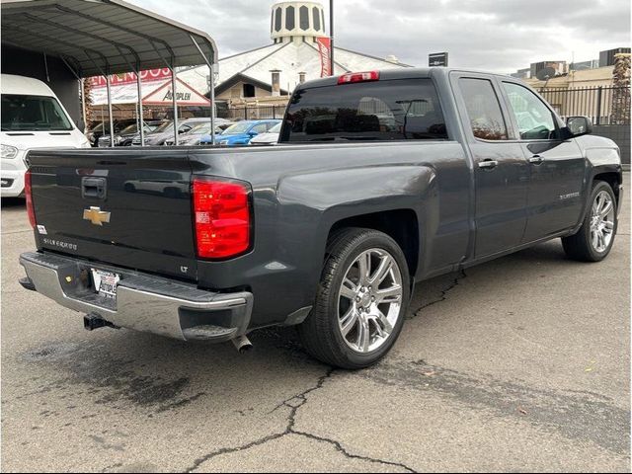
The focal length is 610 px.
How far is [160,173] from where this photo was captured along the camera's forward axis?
315 cm

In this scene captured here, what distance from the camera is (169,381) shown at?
12.3 ft

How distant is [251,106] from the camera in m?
41.4

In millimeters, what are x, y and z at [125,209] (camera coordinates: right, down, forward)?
(-1037, -148, 3346)

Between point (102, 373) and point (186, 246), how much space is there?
1.33 metres

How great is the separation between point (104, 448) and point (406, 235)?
2304 mm

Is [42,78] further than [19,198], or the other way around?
[42,78]

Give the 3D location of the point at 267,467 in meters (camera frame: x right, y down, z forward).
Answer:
(-0.22, 1.04, 2.76)

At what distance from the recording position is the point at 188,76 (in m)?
56.5

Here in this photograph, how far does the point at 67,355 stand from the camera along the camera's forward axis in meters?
4.22

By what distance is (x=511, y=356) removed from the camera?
3.99 m

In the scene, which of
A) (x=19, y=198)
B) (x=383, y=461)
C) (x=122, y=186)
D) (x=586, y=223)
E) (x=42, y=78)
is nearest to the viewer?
(x=383, y=461)

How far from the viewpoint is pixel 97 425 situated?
3201 mm

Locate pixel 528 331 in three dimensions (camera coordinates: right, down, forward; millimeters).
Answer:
(1547, 685, 4457)

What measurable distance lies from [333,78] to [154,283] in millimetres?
2740

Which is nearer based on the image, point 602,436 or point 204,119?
point 602,436

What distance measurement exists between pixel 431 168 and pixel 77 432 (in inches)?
105

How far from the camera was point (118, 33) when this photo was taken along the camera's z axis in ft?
39.6

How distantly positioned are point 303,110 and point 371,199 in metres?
1.98

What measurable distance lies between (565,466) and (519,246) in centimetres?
274

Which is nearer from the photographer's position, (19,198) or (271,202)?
(271,202)

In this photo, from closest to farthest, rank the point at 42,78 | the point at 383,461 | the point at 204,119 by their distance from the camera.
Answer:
the point at 383,461
the point at 42,78
the point at 204,119

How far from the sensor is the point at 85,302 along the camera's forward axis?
3518 millimetres
